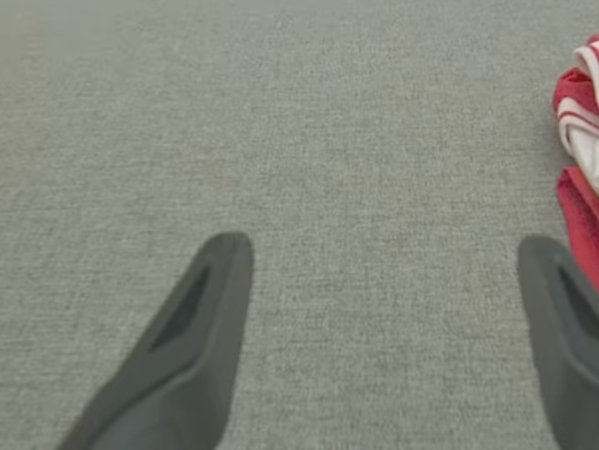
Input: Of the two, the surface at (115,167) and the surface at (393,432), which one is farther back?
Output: the surface at (115,167)
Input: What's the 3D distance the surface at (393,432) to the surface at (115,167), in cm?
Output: 14.5 cm
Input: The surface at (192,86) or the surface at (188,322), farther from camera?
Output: the surface at (192,86)
